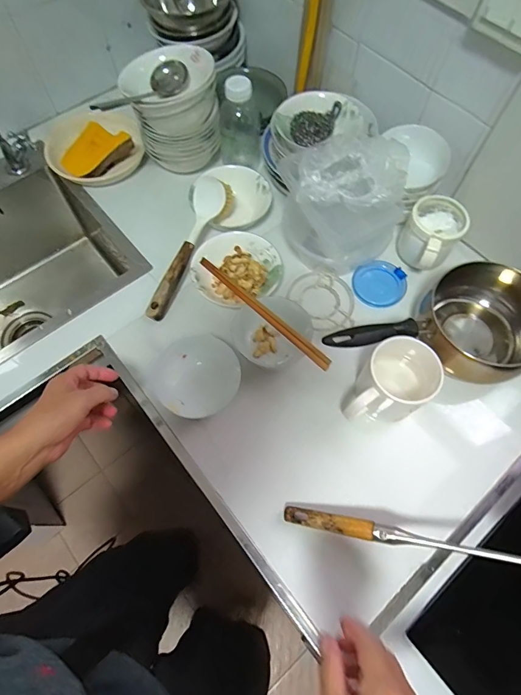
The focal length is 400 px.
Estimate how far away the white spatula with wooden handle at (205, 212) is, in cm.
62.3
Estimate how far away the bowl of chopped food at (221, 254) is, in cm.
62.9
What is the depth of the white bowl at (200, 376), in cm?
54.7
